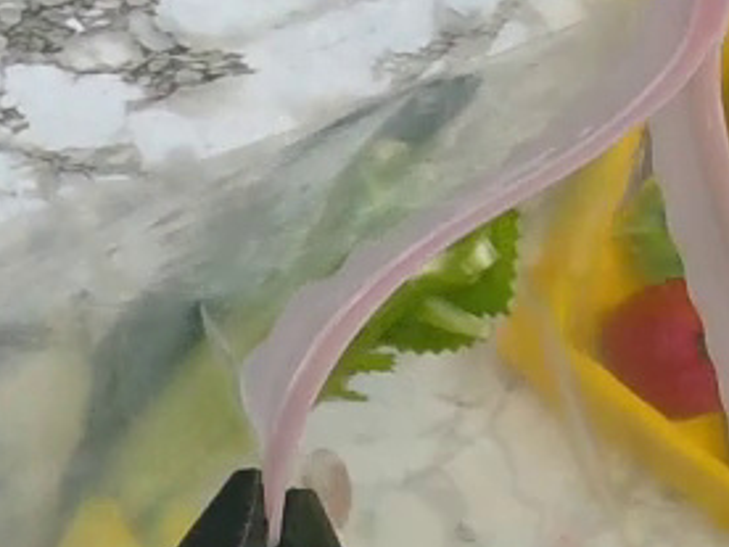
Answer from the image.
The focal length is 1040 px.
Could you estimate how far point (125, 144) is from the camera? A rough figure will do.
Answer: The depth is 0.49 m.
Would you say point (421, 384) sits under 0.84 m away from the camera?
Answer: yes
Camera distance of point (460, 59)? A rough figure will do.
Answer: 0.61 m from the camera.
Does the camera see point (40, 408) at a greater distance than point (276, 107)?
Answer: no
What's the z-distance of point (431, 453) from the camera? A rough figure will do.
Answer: Looks like 0.54 m.
